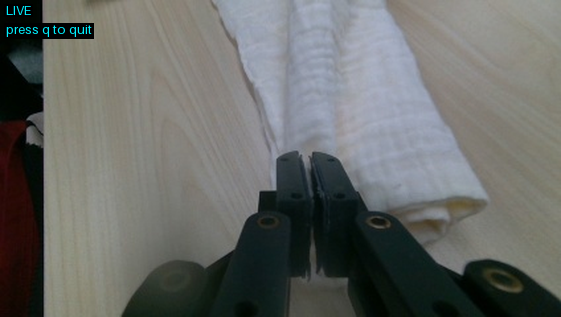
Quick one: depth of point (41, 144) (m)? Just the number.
0.248
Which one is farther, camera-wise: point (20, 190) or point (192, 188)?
point (20, 190)
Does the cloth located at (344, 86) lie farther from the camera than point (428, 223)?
yes
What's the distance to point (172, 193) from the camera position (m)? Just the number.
0.133
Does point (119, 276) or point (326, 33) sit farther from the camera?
point (326, 33)
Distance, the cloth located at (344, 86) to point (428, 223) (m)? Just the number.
0.066
